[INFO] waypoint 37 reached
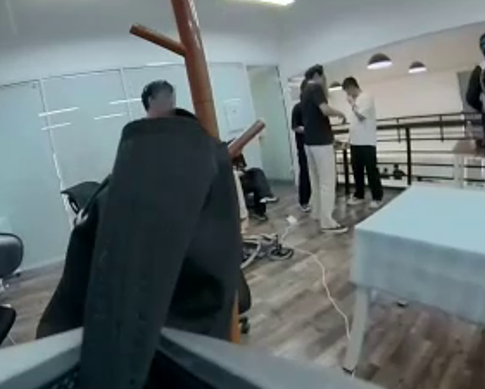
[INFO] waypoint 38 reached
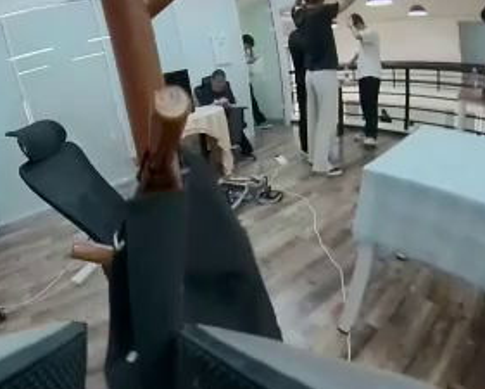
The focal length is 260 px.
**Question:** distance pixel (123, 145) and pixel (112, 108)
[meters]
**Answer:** 0.49

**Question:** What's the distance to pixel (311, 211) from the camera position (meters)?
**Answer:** 2.18

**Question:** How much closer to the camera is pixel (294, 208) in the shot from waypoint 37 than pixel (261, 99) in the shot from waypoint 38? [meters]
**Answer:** 0.64

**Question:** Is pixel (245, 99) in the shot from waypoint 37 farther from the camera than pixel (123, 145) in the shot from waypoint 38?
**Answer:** Yep

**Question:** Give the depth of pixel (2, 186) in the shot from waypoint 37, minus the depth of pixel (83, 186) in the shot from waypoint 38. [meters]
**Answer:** 1.13

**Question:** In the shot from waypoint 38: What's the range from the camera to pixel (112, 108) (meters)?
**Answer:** 2.71

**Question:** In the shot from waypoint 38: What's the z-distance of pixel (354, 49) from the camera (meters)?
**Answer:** 3.78

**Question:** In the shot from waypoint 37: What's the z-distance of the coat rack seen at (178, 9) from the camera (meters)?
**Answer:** 0.34

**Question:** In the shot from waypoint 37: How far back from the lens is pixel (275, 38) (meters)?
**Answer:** 4.72

